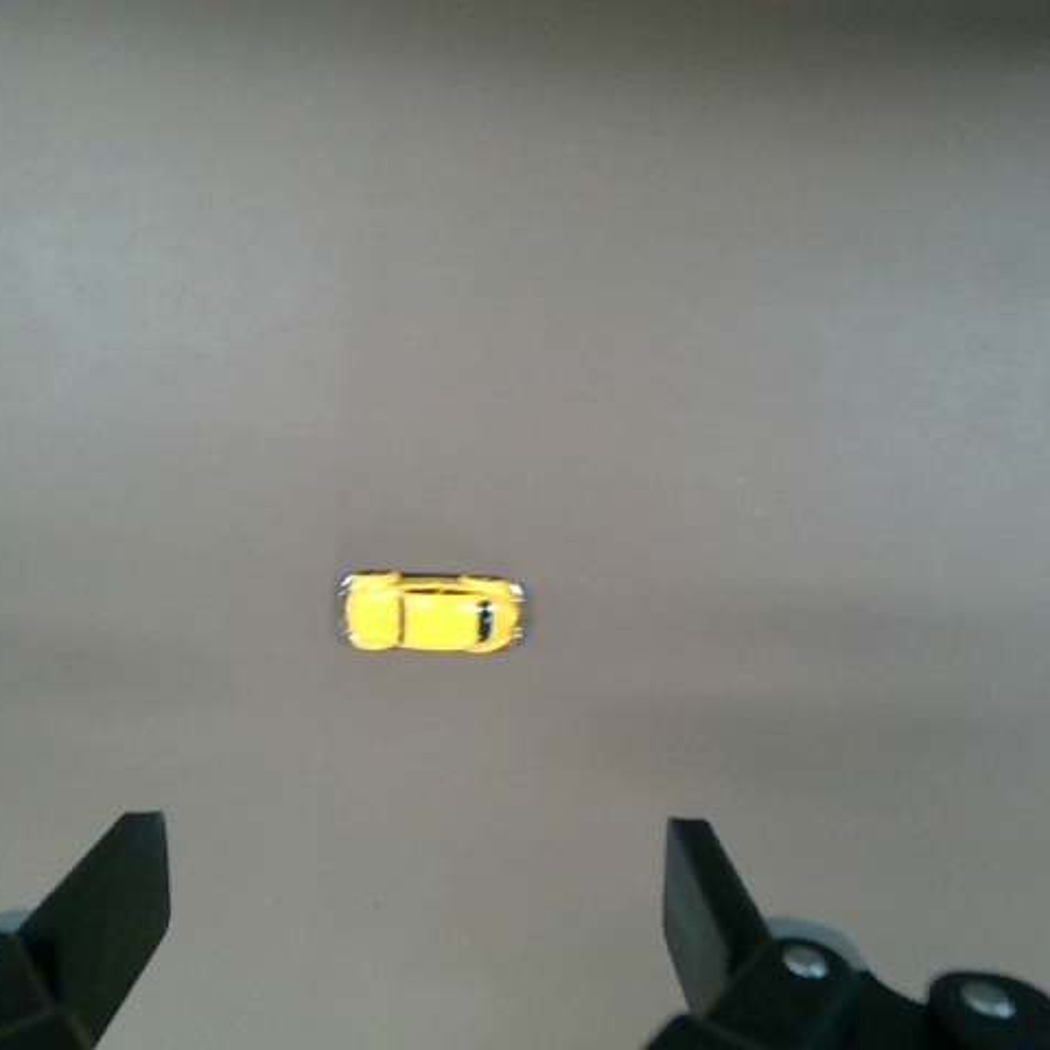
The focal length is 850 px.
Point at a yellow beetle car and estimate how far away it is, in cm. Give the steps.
Pixel: (390, 611)
Opposite edges: (339, 608), (522, 615)
Span in pixels = sqrt((522 - 339)^2 + (615 - 608)^2) = 183 px
Real span ≈ 11.1 cm
Depth = focal length * real span / span in pixels = 850 * 11.1 / 183 = 51.6 cm
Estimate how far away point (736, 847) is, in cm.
54.5
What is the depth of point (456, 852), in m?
0.550
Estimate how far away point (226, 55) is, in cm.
49.0
